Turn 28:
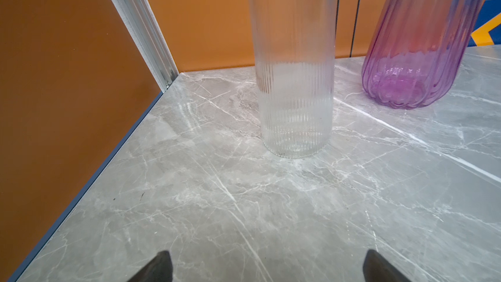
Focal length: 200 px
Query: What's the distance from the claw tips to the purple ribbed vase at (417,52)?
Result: Distance is 25.4 cm.
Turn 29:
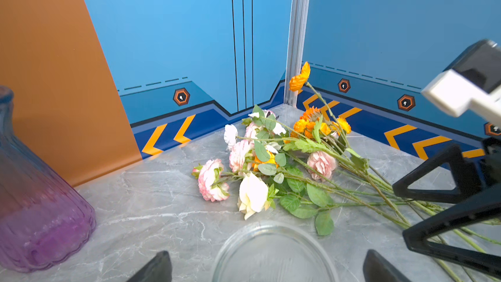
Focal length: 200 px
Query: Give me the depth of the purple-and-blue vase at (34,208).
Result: Maybe 25.6 cm.
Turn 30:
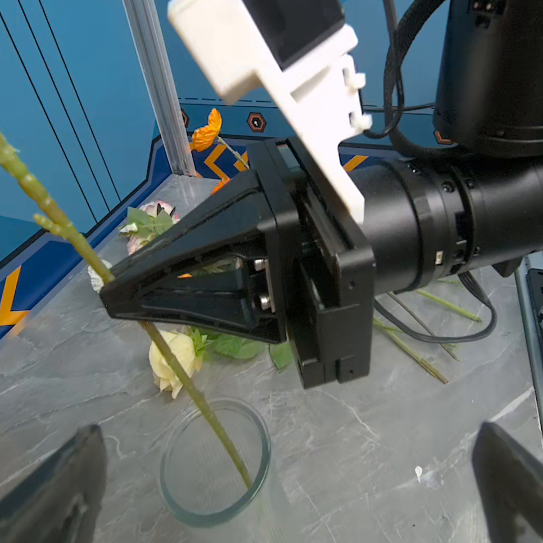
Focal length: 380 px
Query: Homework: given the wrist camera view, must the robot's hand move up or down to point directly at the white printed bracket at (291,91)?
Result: Up, in its own frame.
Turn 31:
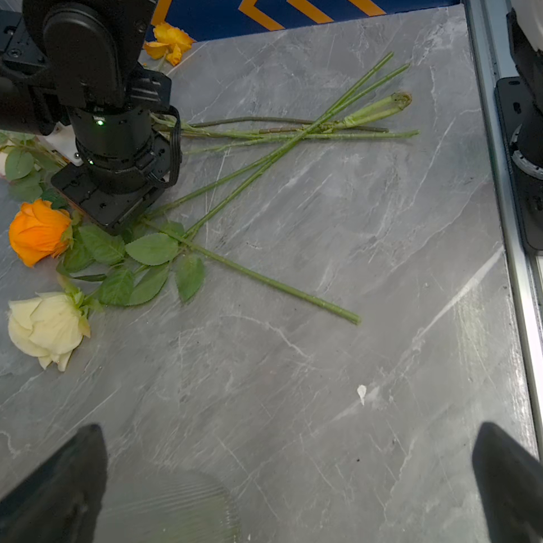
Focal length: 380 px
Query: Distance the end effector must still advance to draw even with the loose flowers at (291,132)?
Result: 39.2 cm forward.
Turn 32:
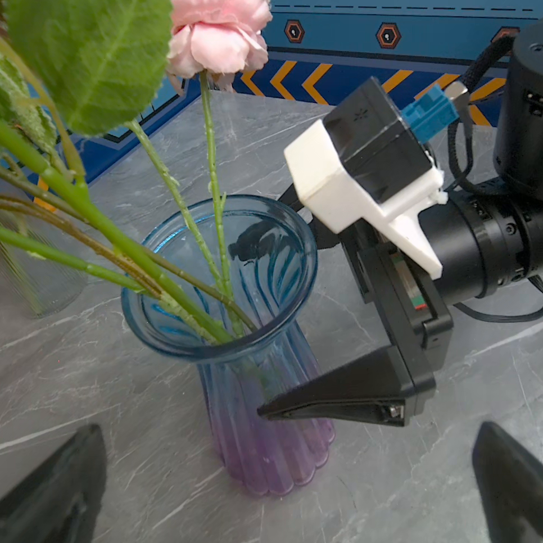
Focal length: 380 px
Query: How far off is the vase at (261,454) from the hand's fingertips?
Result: I estimate 19.2 cm.
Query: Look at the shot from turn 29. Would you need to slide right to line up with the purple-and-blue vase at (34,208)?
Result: No
